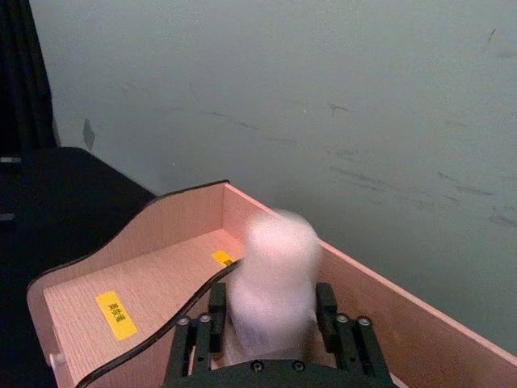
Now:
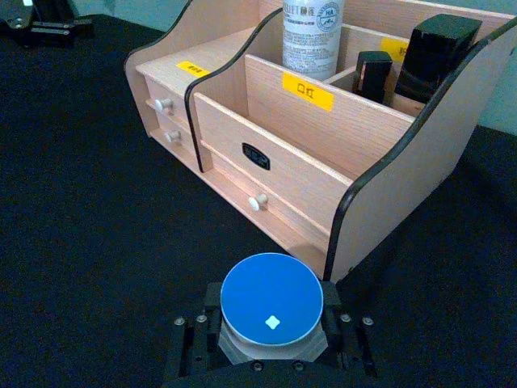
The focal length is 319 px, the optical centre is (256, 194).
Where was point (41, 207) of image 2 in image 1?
out of view
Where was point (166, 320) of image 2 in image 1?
out of view
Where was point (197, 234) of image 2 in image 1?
out of view
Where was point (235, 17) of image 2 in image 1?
[192, 224]
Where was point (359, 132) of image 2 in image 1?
out of view
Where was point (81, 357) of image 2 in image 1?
out of view
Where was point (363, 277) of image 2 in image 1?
out of view
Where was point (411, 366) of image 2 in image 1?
out of view
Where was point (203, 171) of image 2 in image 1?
out of view
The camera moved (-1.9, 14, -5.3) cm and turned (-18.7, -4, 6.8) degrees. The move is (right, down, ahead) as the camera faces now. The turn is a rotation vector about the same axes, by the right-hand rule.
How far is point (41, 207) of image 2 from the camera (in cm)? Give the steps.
Same point in image 1: out of view, so can't triangulate
Depth ≈ 30.5 cm
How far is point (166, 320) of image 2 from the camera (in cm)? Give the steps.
Same point in image 1: out of view, so can't triangulate
Depth ≈ 21.8 cm
